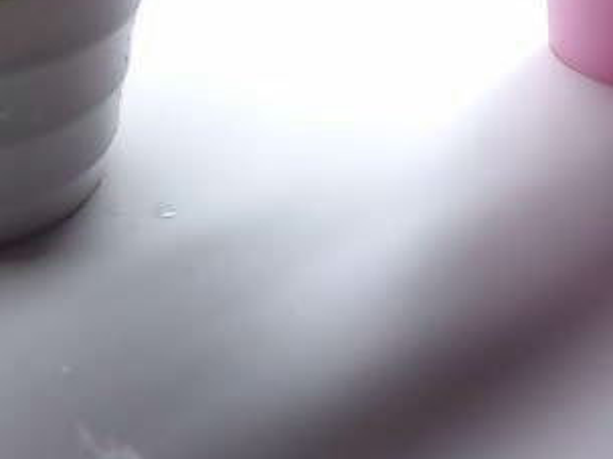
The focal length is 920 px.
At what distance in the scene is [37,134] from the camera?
28.7cm

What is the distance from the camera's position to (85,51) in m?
0.276

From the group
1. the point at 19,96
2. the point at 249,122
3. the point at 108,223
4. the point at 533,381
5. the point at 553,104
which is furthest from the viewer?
the point at 553,104

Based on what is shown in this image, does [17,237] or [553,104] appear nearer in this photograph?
[17,237]

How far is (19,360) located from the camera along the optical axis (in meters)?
0.278

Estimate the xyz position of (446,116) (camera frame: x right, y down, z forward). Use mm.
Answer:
(62, -50, 409)

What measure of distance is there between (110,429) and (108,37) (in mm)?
119

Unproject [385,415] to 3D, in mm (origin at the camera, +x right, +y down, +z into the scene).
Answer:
(23, 54, 278)

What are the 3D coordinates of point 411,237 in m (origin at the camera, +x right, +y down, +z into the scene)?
(0.038, 0.003, 0.341)

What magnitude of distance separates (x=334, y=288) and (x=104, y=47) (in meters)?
0.112

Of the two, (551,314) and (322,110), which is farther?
(322,110)

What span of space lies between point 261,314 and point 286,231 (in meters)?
0.044

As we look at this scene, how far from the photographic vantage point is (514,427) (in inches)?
11.01

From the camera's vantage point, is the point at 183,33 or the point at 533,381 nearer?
the point at 533,381

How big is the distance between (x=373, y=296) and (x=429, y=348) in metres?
0.027

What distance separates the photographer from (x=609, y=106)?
1.404 feet

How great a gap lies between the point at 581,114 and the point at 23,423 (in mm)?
278

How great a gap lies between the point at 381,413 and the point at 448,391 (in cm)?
2.3

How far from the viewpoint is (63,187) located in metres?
0.317

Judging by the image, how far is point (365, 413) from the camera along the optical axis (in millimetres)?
277

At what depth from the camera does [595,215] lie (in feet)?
1.192

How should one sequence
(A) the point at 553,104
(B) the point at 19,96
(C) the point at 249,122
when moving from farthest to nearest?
(A) the point at 553,104 → (C) the point at 249,122 → (B) the point at 19,96

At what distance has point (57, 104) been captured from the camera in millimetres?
283
